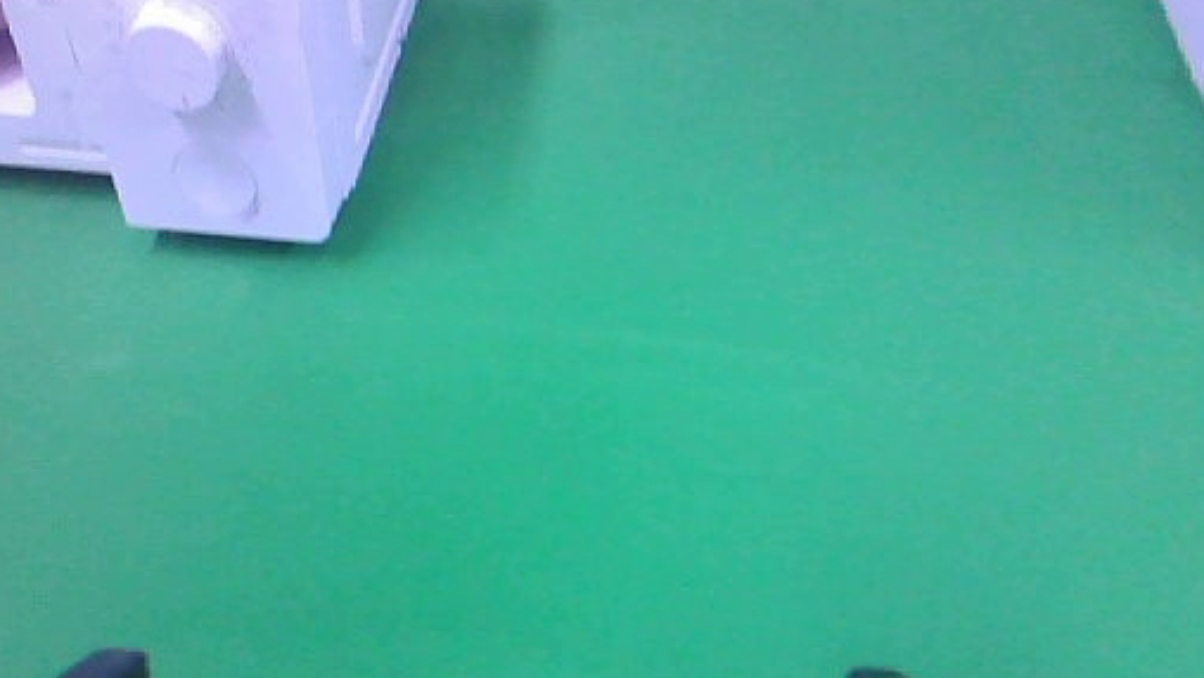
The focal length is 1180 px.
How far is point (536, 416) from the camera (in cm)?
47.1
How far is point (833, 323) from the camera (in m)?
0.507
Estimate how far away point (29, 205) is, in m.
0.555
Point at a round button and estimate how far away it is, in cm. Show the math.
Position in the image: (176, 43)
Edges: (156, 100), (197, 7)
Apparent size = √((197 - 156)² + (100 - 7)²) = 102 px
Physical size ≈ 3.9 cm
Depth = focal length · physical size / apparent size = 1180 · 3.9 / 102 = 45.1 cm
